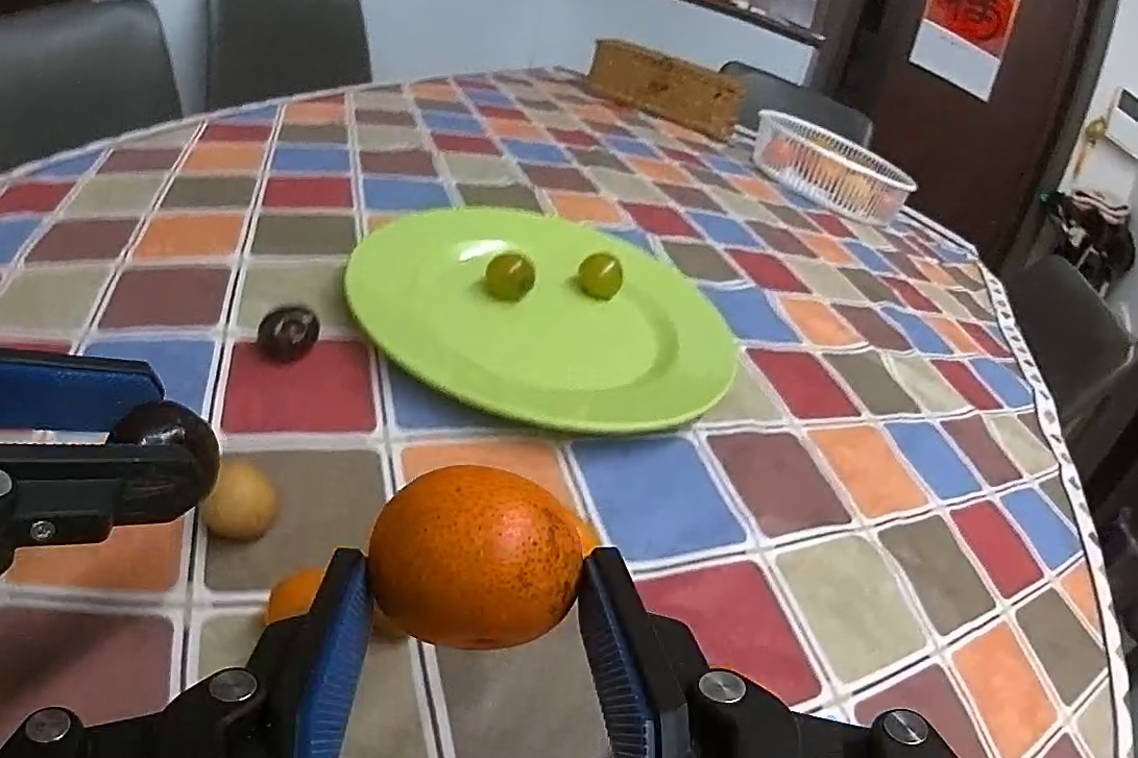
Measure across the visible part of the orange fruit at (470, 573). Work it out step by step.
Actual size ≈ 3.3 cm
Edges: (454, 647), (494, 469)
Apparent size = √((494 − 454)² + (647 − 469)²) = 182 px
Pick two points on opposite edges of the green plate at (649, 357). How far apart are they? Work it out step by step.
Actual size ≈ 21.4 cm
Edges: (348, 268), (735, 372)
Apparent size = √((735 − 348)² + (372 − 268)²) = 401 px
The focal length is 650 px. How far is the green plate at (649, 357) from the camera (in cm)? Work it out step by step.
Depth = focal length × actual size ÷ apparent size = 650 × 21.4 ÷ 401 = 34.7 cm
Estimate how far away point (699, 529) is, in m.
0.26
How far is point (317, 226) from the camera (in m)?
0.41
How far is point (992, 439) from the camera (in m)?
0.37
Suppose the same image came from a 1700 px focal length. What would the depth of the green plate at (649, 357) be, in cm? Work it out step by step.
Depth = focal length × actual size ÷ apparent size = 1700 × 21.4 ÷ 401 = 90.7 cm
